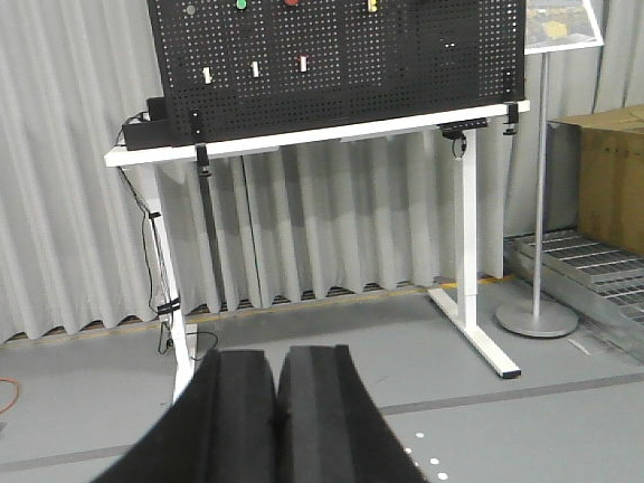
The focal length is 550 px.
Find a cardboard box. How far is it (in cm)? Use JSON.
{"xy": [613, 164], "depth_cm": 205.5}
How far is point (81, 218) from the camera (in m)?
2.20
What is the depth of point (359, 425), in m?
0.09
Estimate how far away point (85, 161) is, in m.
2.19
